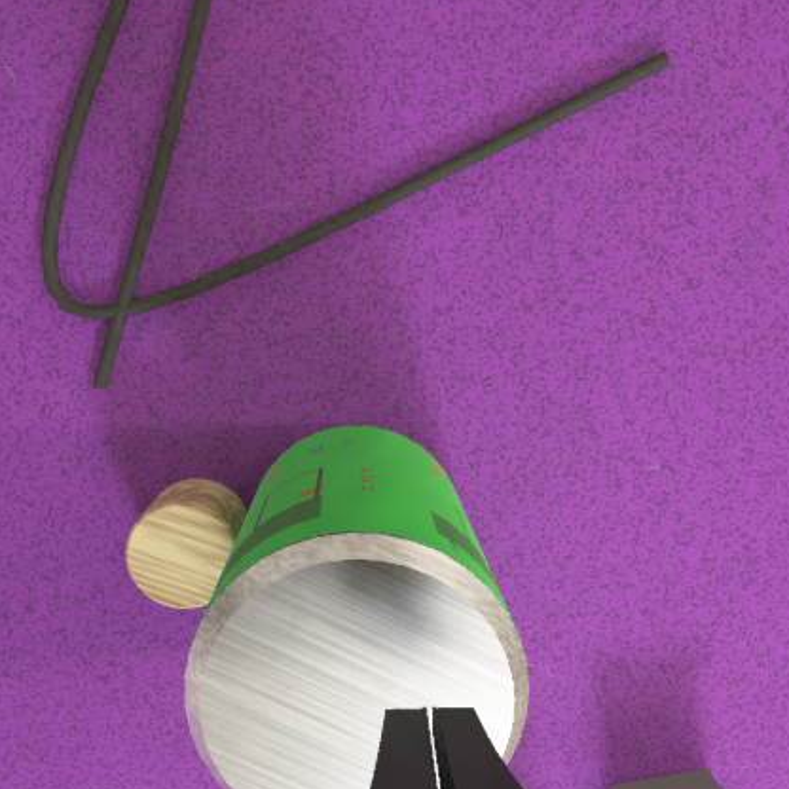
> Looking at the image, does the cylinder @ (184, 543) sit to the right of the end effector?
no
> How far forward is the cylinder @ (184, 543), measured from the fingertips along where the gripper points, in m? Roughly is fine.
0.09 metres
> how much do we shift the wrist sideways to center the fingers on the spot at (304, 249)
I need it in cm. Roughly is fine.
left: 3 centimetres
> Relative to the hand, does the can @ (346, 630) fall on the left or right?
left
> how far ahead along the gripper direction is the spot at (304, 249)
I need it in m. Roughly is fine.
0.12 metres
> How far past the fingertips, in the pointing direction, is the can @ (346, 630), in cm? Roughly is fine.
1 centimetre
